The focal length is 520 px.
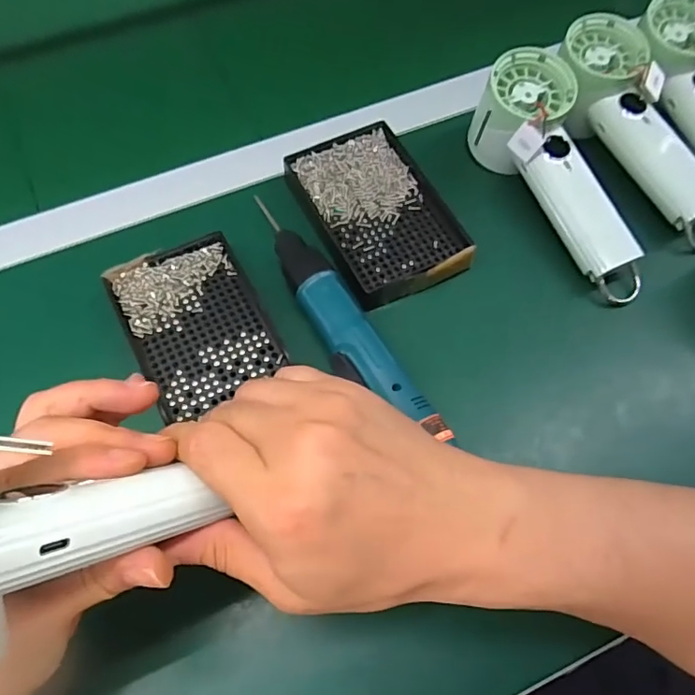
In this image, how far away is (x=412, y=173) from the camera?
415mm

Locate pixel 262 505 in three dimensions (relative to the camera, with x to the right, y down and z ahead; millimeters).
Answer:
(-30, 56, 178)

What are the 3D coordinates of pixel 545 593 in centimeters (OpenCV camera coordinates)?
(7.8, 9.8, 19.7)

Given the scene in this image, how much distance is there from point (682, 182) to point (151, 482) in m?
0.41

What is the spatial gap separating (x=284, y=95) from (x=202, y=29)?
101 millimetres

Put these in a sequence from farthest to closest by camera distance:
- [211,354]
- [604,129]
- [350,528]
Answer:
[604,129] → [211,354] → [350,528]

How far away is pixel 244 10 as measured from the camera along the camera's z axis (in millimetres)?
544

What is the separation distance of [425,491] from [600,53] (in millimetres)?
394

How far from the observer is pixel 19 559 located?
0.494 feet

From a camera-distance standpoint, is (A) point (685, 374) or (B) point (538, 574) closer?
(B) point (538, 574)

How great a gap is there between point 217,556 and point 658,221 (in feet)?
1.31

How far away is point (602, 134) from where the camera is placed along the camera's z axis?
0.42 metres

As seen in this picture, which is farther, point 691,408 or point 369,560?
point 691,408

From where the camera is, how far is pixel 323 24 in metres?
0.57

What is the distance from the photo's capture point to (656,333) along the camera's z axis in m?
0.38

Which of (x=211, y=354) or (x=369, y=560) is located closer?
(x=369, y=560)

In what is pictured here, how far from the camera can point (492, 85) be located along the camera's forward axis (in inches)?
15.64

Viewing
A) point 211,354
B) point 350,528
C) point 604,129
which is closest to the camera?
point 350,528

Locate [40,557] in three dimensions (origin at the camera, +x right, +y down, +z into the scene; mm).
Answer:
(-95, 65, 155)

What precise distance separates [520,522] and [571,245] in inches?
9.83

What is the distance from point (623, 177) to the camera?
1.401ft

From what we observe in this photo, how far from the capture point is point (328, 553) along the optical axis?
18.0cm

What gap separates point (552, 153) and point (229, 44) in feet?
1.15
